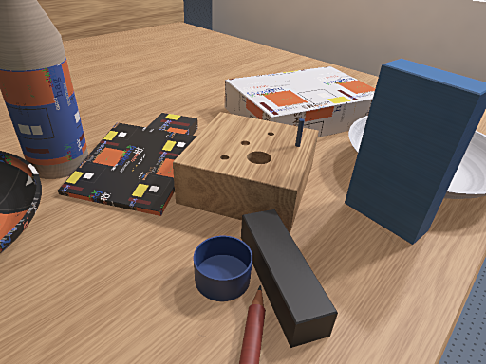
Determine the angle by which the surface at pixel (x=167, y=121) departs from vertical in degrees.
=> 90°.
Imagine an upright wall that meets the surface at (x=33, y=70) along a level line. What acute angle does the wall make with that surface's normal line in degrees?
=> 89°.
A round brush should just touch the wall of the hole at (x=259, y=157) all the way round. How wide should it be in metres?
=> 0.020 m.
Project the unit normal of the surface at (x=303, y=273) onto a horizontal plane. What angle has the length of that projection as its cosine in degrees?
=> 90°.
